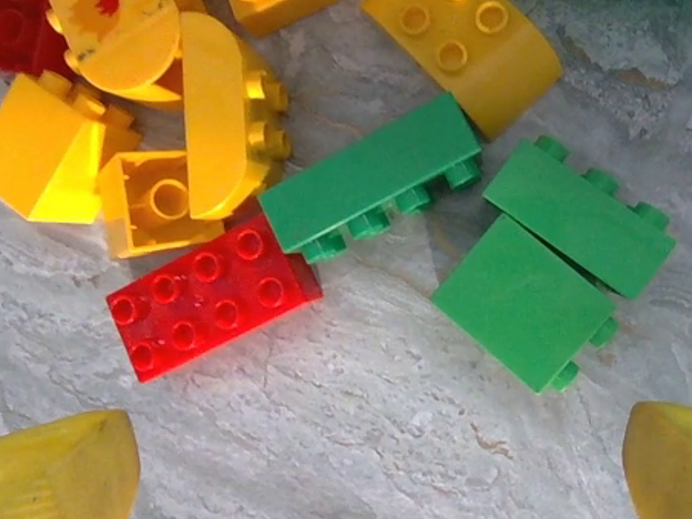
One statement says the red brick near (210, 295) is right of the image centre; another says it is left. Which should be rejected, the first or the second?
The first

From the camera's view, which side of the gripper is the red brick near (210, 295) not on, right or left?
Right

